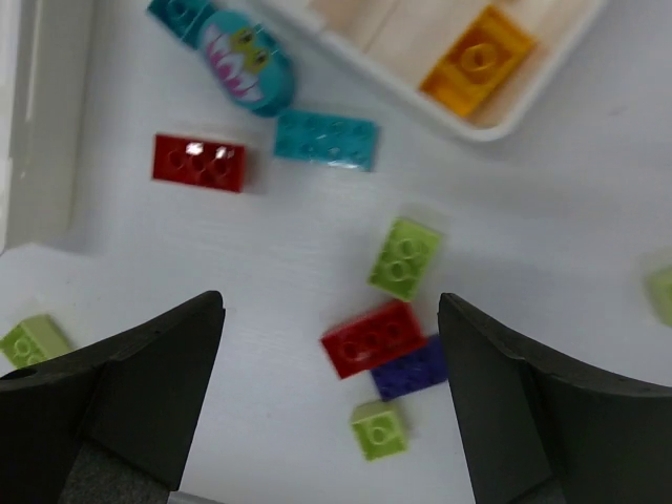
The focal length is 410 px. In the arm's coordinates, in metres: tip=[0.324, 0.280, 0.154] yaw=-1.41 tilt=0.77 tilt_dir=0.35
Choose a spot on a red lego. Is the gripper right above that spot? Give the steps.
Red lego: pixel (383, 335)
Spot straight below the gripper: (373, 254)
Offset right in the image: about 0.010 m
Offset up in the image: about -0.051 m
Image right, in the arm's axes = (cos(yaw), sin(yaw)) = (cos(-1.41), sin(-1.41)) = (0.160, -0.987)
Image up, in the arm's axes = (-sin(yaw), cos(yaw)) = (0.987, 0.160)
Move = offset right * image right + offset up * image up = 0.010 * (0.160, -0.987) + (-0.051) * (0.987, 0.160) = (-0.049, -0.018) m
New position = tip + move = (0.324, 0.280) + (-0.049, -0.018) = (0.275, 0.262) m
Distance to move = sqrt((-0.049)^2 + (-0.018)^2) = 0.052 m
Lined up (within 0.02 m)? 0.052 >= 0.02, so no
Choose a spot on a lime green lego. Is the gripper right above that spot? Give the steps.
Lime green lego: pixel (412, 244)
Spot straight below the gripper: (373, 254)
Offset right in the image: about 0.027 m
Offset up in the image: about 0.010 m
Image right, in the arm's axes = (cos(yaw), sin(yaw)) = (cos(-1.41), sin(-1.41)) = (0.160, -0.987)
Image up, in the arm's axes = (-sin(yaw), cos(yaw)) = (0.987, 0.160)
Move = offset right * image right + offset up * image up = 0.027 * (0.160, -0.987) + 0.010 * (0.987, 0.160) = (0.014, -0.025) m
New position = tip + move = (0.324, 0.280) + (0.014, -0.025) = (0.338, 0.255) m
Distance to move = sqrt(0.014^2 + (-0.025)^2) = 0.029 m
Lined up (within 0.02 m)? 0.029 >= 0.02, so no
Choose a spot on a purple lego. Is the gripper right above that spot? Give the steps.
Purple lego: pixel (421, 370)
Spot straight below the gripper: (373, 254)
Offset right in the image: about 0.035 m
Offset up in the image: about -0.078 m
Image right, in the arm's axes = (cos(yaw), sin(yaw)) = (cos(-1.41), sin(-1.41)) = (0.160, -0.987)
Image up, in the arm's axes = (-sin(yaw), cos(yaw)) = (0.987, 0.160)
Move = offset right * image right + offset up * image up = 0.035 * (0.160, -0.987) + (-0.078) * (0.987, 0.160) = (-0.071, -0.047) m
New position = tip + move = (0.324, 0.280) + (-0.071, -0.047) = (0.253, 0.233) m
Distance to move = sqrt((-0.071)^2 + (-0.047)^2) = 0.085 m
Lined up (within 0.02 m)? 0.085 >= 0.02, so no
